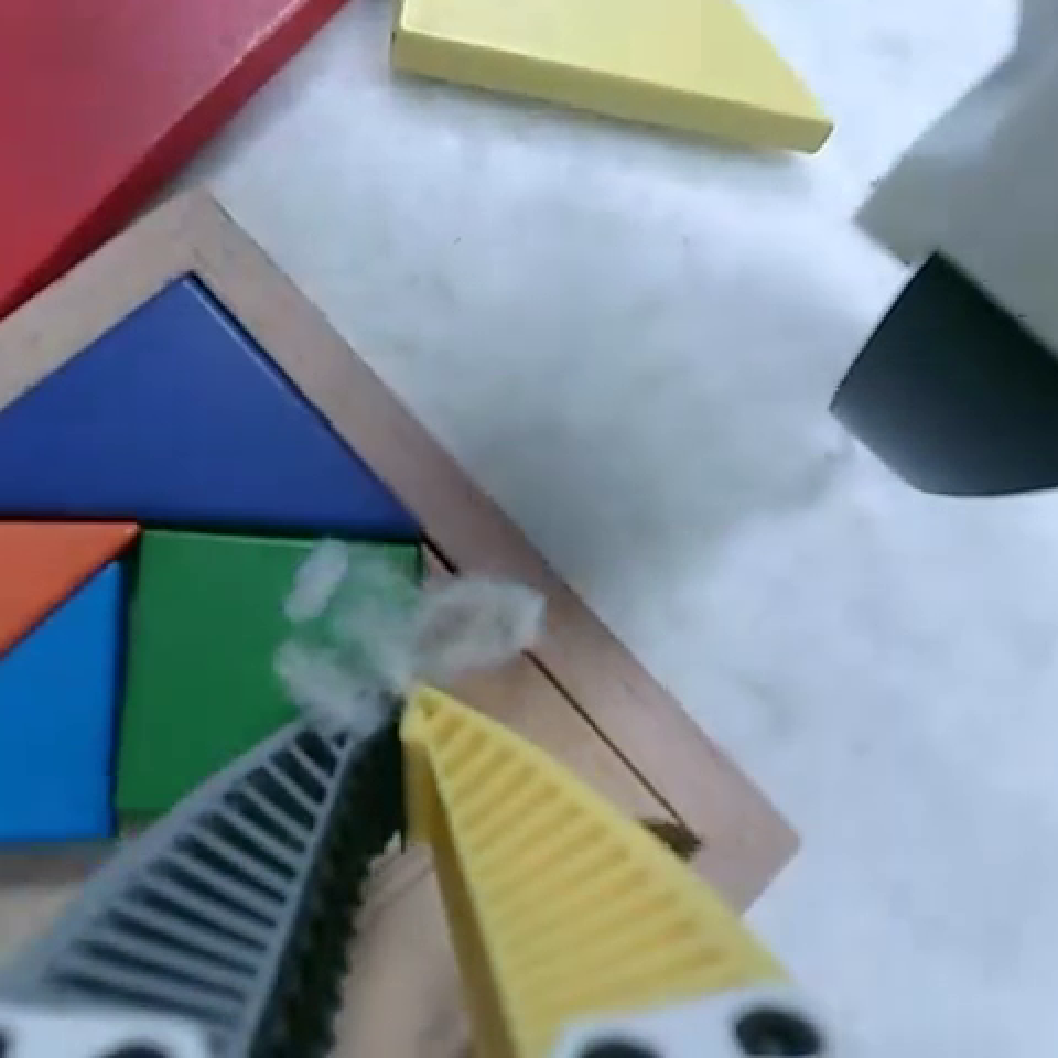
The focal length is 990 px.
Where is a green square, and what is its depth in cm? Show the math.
Location: (225, 662)
Endpoints: (127, 675), (283, 689)
Size in the image = sqrt((283 - 127)**2 + (689 - 675)**2) = 157 px
True size ~ 1.9 cm
Distance = focal length * true size / size in the image = 990 * 1.9 / 157 = 12.0 cm
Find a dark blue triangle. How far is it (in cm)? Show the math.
Location: (166, 417)
Endpoints: (152, 523), (164, 290)
Size in the image = sqrt((164 - 152)**2 + (523 - 290)**2) = 233 px
True size ~ 3.2 cm
Distance = focal length * true size / size in the image = 990 * 3.2 / 233 = 13.6 cm
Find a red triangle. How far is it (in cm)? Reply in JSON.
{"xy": [80, 111], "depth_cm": 14.1}
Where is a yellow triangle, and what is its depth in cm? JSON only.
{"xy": [618, 56], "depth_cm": 15.2}
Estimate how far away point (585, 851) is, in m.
0.095
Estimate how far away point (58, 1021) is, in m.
0.072
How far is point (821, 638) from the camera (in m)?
0.145
